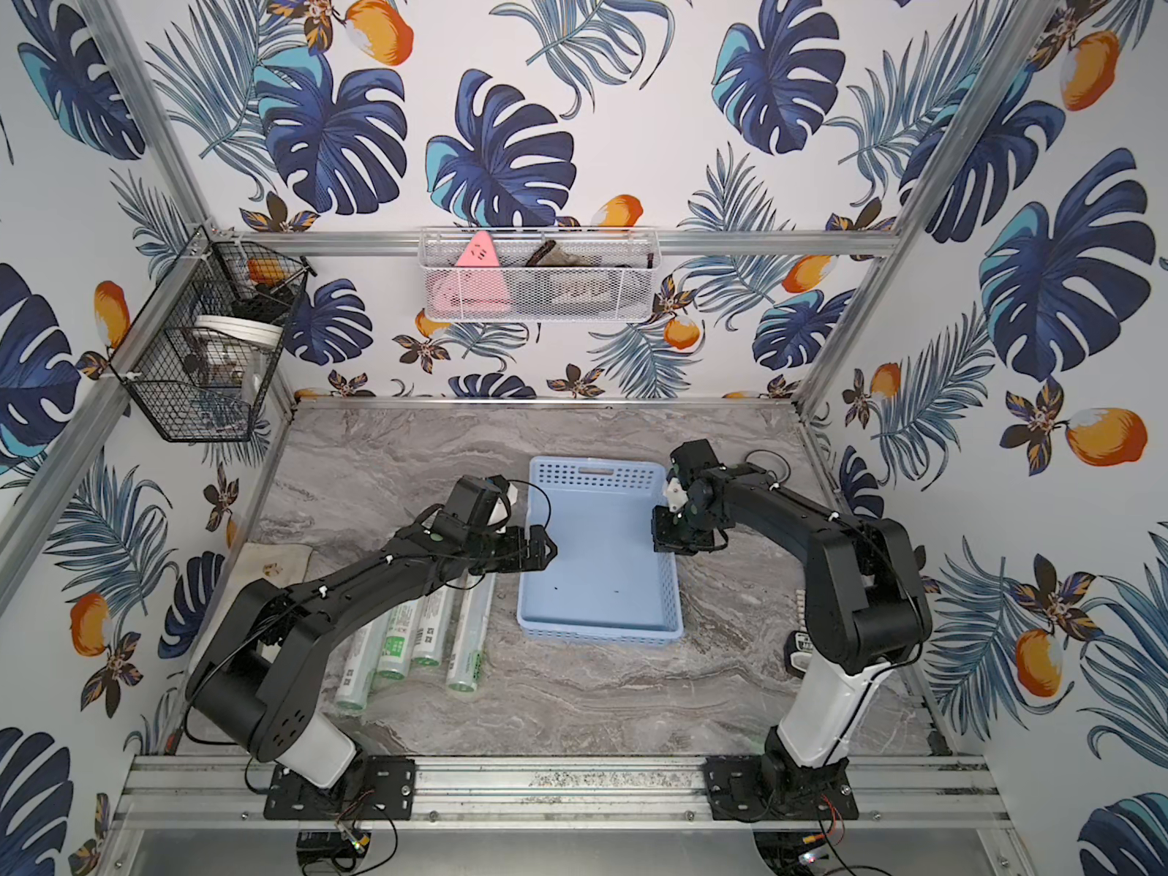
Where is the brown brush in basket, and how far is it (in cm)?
(548, 254), 92.3 cm
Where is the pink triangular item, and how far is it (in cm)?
(480, 250), 90.0 cm
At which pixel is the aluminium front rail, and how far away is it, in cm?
(898, 795), 76.9 cm
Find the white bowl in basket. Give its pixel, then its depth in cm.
(255, 330), 81.5 cm
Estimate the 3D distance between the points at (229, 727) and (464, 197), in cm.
82.0
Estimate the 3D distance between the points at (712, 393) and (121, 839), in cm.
131.1
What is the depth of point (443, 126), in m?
0.825
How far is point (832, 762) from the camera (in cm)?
64.4
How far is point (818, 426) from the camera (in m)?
1.237
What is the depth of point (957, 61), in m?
0.761
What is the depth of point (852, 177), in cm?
88.3
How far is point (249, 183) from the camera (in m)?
0.887
